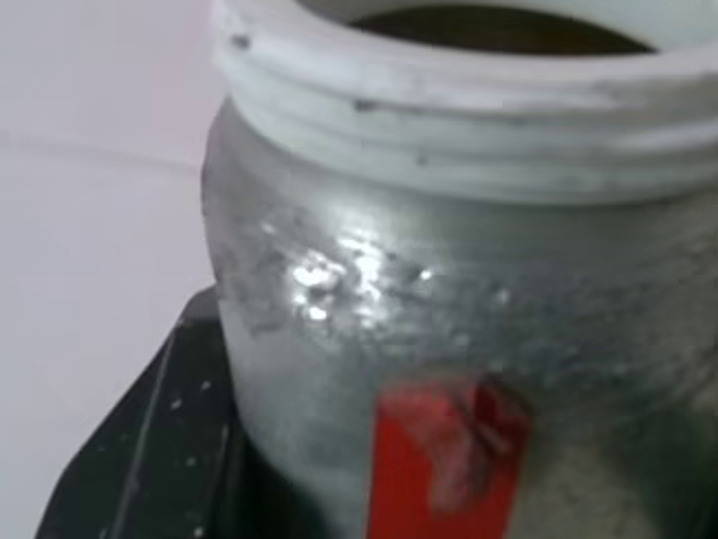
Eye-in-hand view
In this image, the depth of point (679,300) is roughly 5.5 cm.
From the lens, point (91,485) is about 6.2 cm away.
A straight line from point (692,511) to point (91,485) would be 4.3 cm long.
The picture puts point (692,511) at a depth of 6.3 cm.
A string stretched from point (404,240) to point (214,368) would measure 2.4 cm.
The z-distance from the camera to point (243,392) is 6.3 cm.
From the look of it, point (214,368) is 6.9 cm from the camera.
